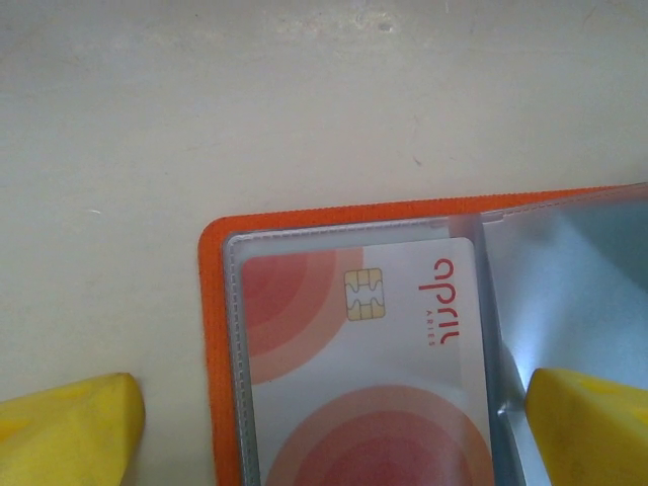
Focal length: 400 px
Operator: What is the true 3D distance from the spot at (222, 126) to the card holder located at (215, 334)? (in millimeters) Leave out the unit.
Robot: 50
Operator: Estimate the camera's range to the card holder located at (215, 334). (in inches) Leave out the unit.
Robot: 3.7
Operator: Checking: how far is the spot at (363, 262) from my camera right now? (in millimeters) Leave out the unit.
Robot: 94
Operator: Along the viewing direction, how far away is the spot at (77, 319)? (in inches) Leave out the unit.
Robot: 3.6
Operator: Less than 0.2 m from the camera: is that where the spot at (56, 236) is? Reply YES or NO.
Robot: YES
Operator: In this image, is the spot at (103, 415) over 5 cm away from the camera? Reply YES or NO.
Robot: YES
